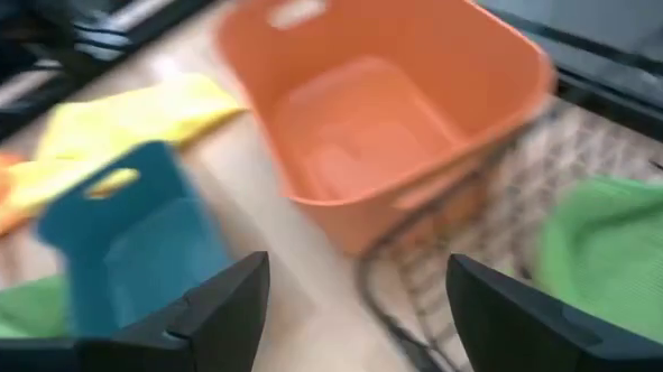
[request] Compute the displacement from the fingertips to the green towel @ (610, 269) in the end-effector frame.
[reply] Right 16.6 cm, down 6.3 cm, forward 10.2 cm
